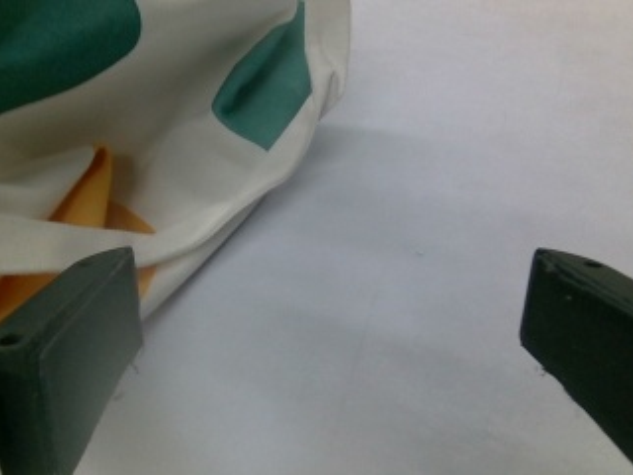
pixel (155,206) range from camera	0.206 meters
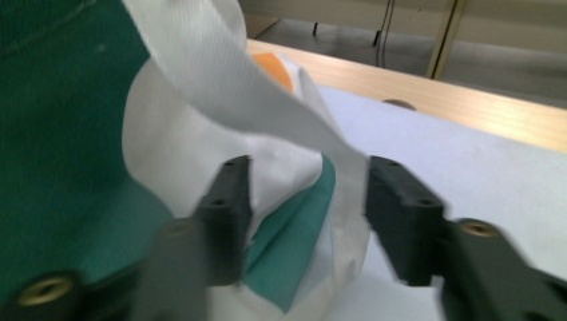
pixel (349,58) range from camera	1.575 meters
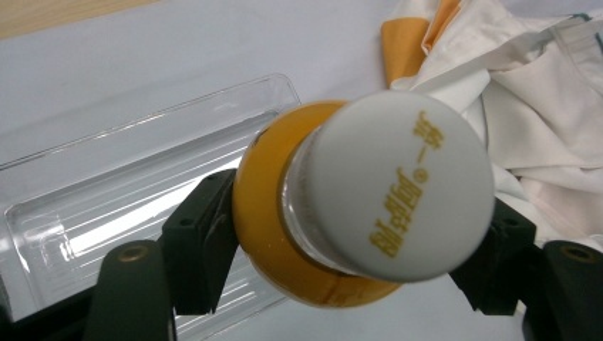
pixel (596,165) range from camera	0.292 meters
